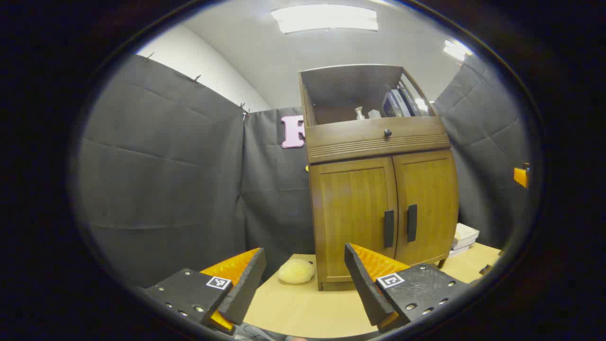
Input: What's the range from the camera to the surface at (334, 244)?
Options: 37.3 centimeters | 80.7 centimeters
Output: 37.3 centimeters
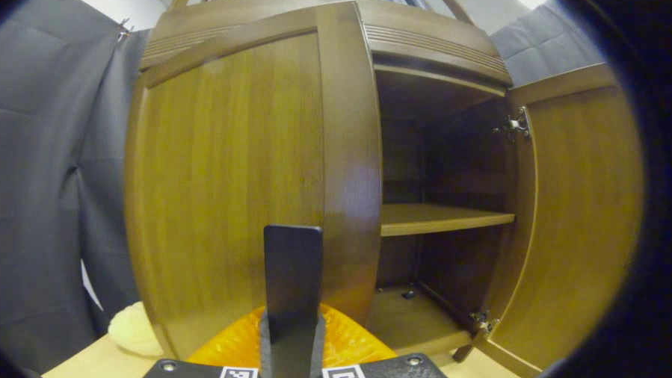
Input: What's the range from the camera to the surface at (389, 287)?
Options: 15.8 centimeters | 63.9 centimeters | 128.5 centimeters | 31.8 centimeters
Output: 63.9 centimeters
